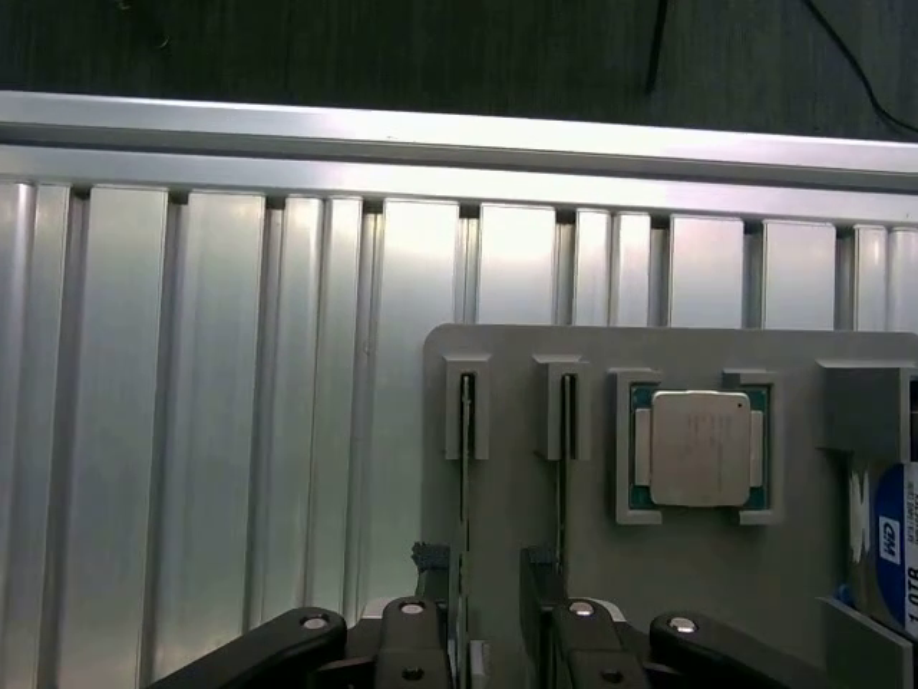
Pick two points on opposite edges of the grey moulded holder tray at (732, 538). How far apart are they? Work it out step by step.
True span ≈ 17.0 cm
Opposite edges: (424, 505), (847, 508)
Apparent span = sqrt((847 - 424)^2 + (508 - 505)^2) = 423 px
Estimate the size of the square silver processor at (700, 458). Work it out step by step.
True span ≈ 4.3 cm
Opposite edges: (700, 391), (700, 507)
Apparent span = 507 - 391 = 116 px
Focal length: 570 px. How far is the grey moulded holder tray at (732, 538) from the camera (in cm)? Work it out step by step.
Depth = focal length * true span / apparent span = 570 * 17.0 / 423 = 22.9 cm
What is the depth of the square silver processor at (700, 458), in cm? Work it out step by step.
Depth = focal length * true span / apparent span = 570 * 4.3 / 116 = 21.1 cm
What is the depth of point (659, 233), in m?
0.24
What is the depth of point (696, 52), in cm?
113.3
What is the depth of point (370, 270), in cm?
23.3
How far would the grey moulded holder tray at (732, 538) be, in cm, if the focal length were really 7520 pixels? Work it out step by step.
Depth = focal length * true span / apparent span = 7520 * 17.0 / 423 = 302.2 cm
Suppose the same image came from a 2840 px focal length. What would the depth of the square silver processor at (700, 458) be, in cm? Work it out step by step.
Depth = focal length * true span / apparent span = 2840 * 4.3 / 116 = 105.3 cm
